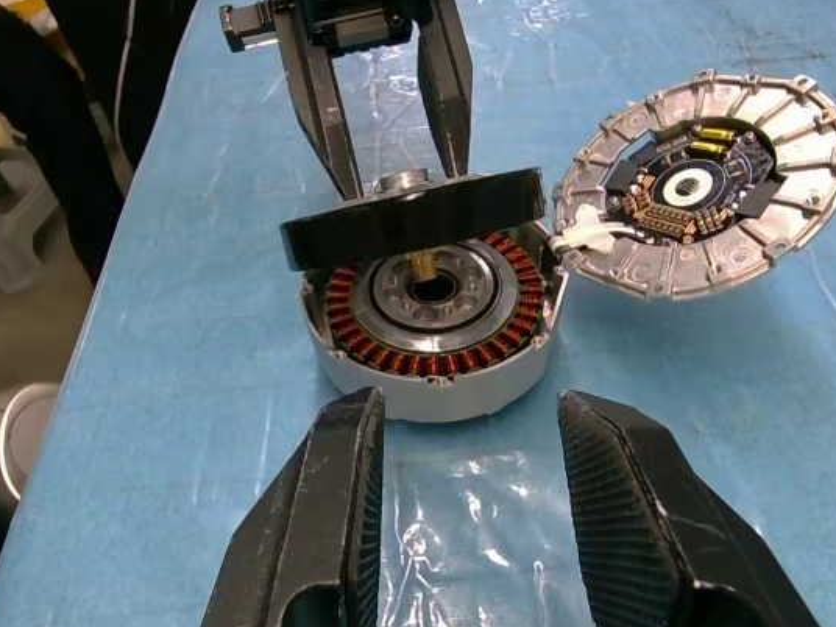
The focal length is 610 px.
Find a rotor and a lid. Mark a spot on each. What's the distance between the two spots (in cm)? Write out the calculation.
Rotor: at (415, 223), depth ≈ 14.8 cm
Lid: at (708, 180), depth ≈ 19.8 cm
Offset across the image ≈ 10.0 cm
Depth offset = 19.8 - 14.8 = 5.0 cm
Distance = √(offset across the image² + depth offset²) = √(10.0² + 5.0²) = 11.2 cm
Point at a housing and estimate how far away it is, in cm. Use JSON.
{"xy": [431, 336], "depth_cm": 20.1}
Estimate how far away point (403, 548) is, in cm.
19.7
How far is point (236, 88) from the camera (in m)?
0.381
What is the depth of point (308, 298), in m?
0.210
